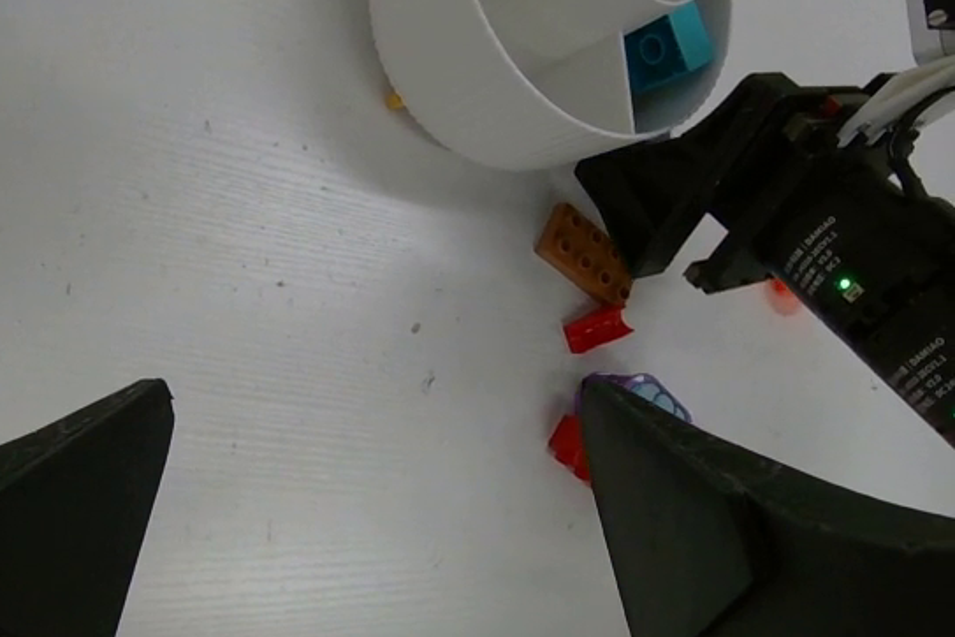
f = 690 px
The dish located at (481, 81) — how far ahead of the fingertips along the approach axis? 15.4 centimetres
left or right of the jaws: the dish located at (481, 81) right
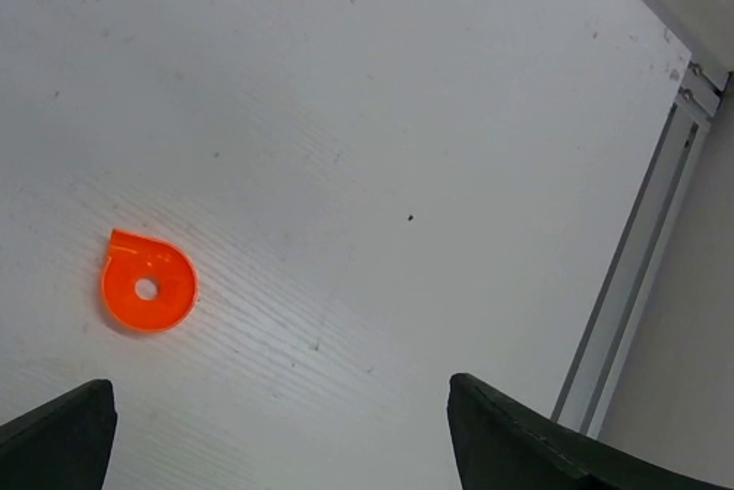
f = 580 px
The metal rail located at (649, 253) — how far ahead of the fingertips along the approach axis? 25.8 centimetres
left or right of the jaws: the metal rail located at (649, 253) right
